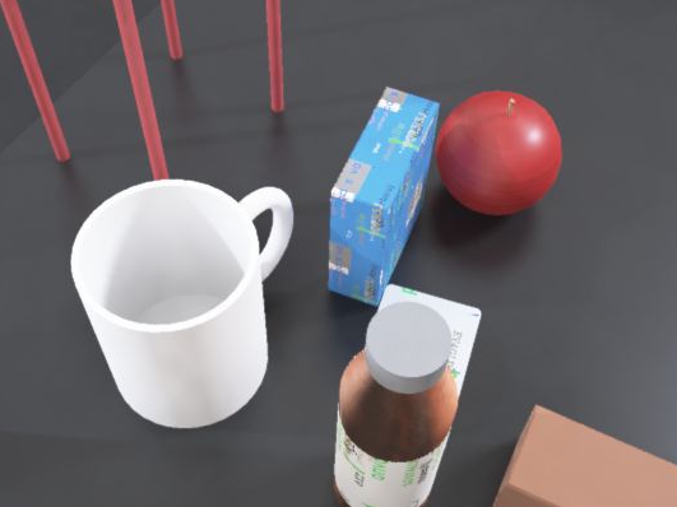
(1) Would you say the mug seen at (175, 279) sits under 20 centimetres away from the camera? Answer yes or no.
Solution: no
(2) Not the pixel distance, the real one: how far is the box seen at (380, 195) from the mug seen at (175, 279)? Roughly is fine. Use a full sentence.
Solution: The segment joining the box seen at (380, 195) and the mug seen at (175, 279) has a length of 12 centimetres.
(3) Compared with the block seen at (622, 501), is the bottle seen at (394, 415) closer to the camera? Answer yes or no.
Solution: yes
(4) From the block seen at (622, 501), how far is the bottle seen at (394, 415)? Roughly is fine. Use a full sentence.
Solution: Measured point to point, the block seen at (622, 501) and the bottle seen at (394, 415) are 13 centimetres apart.
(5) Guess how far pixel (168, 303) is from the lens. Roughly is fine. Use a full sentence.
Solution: In camera coordinates, pixel (168, 303) has a depth of 48 centimetres.
